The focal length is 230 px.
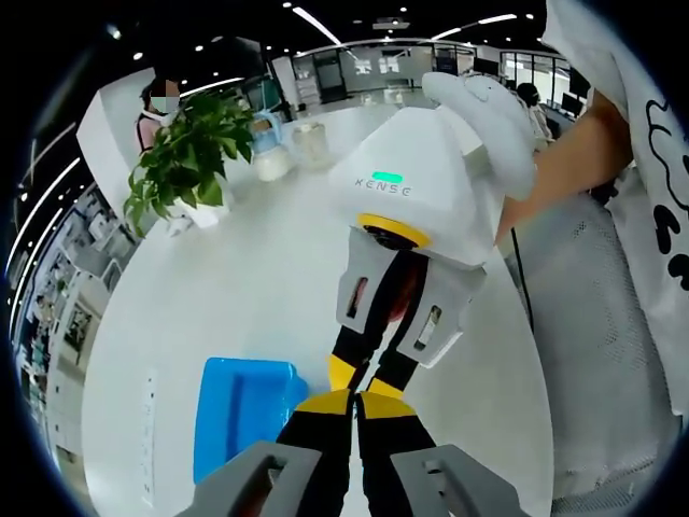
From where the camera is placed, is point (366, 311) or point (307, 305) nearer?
point (366, 311)

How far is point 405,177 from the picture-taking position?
0.069 m

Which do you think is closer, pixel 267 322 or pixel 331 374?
pixel 331 374

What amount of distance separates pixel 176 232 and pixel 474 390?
86.4 cm

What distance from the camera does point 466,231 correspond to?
2.77 inches

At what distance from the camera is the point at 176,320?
13.59 inches

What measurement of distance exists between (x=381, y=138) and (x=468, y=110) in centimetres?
3.7

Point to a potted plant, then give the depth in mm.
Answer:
(183, 157), 300 mm

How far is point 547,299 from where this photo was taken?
9.13 inches

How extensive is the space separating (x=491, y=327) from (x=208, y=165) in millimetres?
578

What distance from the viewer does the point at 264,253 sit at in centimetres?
40.0

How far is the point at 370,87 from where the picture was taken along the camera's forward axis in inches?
146.10

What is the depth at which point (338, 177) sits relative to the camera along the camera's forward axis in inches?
3.18

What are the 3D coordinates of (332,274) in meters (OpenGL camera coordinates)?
(-0.036, 0.007, -0.340)

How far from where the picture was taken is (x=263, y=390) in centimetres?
24.8

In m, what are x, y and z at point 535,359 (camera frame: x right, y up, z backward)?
(0.221, -0.099, -0.204)

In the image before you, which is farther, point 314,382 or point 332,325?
point 332,325

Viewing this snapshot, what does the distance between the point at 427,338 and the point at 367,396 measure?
5.2cm
